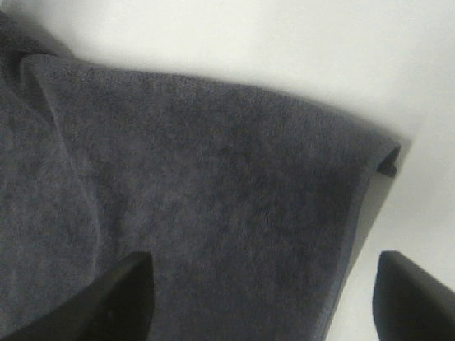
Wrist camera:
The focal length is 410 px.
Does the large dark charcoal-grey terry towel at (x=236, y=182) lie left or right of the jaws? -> left
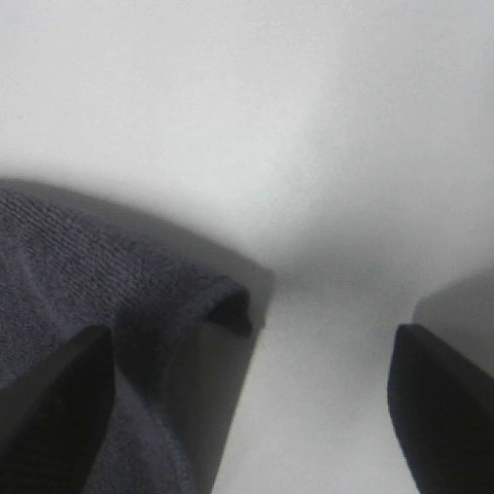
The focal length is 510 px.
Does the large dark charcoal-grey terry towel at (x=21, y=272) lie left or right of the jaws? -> left
